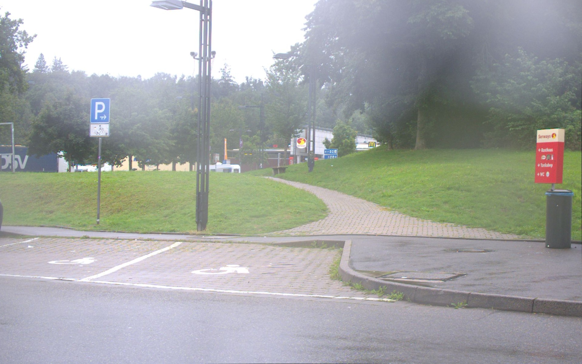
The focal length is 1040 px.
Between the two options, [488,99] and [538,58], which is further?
[488,99]

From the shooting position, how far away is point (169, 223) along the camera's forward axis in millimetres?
25389

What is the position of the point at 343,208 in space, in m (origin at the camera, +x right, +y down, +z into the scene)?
(1.42, 0.77, 26.92)

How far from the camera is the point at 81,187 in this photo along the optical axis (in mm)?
30735

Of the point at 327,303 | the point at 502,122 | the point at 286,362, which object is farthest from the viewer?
the point at 502,122

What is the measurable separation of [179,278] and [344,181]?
23.9 metres

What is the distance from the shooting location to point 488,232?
20.8 metres

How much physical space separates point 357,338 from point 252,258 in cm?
826

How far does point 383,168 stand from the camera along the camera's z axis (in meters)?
39.9

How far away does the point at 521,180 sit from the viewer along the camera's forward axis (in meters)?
29.7

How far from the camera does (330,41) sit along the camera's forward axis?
44.6 m

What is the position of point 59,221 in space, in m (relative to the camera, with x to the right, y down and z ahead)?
(-6.02, 1.12, 27.27)

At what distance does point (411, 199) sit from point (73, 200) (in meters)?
9.61

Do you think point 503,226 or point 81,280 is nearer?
point 81,280

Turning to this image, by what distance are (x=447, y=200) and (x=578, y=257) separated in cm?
1185

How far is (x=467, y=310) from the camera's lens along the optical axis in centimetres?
1122

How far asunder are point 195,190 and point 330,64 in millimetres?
19660

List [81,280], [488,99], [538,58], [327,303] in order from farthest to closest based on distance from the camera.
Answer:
[488,99]
[538,58]
[81,280]
[327,303]

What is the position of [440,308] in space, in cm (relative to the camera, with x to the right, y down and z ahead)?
(169, 145, 1161)

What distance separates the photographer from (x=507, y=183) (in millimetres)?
29426

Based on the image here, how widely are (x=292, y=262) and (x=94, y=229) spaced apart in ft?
29.7

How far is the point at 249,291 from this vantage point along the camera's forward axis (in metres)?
13.4

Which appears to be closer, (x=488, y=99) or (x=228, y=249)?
(x=228, y=249)
